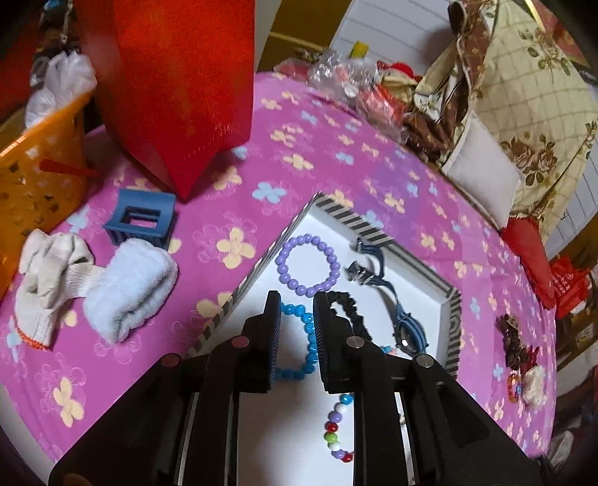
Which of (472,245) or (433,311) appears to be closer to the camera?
(433,311)

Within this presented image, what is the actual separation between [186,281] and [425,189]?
50.3cm

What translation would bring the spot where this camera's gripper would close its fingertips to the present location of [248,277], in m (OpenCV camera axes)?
(-0.034, -0.011, 0.034)

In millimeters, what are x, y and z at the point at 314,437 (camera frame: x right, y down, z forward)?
(15, 151, 132)

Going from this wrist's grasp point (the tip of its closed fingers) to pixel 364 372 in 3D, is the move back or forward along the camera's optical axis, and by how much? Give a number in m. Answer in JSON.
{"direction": "back", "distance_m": 0.069}

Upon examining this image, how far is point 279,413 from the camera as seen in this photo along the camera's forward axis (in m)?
0.139

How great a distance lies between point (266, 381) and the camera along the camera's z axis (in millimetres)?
64

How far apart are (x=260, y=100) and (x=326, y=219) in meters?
0.324

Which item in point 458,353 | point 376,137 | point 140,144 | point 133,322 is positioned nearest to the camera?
point 133,322

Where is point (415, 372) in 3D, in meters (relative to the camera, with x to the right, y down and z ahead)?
(0.039, 0.042, 0.060)

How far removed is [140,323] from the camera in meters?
0.134

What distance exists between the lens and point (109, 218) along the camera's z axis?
7.00 inches

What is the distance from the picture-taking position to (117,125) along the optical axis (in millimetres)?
155

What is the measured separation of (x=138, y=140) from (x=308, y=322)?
214mm

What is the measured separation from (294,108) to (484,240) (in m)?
0.571

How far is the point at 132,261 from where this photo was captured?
0.138 m

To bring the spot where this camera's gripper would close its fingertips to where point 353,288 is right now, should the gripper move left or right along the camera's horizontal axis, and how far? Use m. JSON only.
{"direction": "right", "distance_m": 0.059}

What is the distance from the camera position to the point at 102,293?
11.6 centimetres

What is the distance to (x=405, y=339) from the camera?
202mm

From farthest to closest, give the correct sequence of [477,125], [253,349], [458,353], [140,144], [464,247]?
1. [477,125]
2. [464,247]
3. [458,353]
4. [140,144]
5. [253,349]

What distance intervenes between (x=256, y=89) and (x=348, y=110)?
0.296m

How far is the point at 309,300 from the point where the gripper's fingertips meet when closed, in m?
0.077

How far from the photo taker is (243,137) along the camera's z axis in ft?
0.757

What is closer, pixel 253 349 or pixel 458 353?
pixel 253 349

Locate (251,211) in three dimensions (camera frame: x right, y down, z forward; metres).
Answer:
(-0.048, -0.036, 0.246)

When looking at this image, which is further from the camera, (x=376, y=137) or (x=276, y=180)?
(x=376, y=137)

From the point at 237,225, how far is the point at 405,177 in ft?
1.286
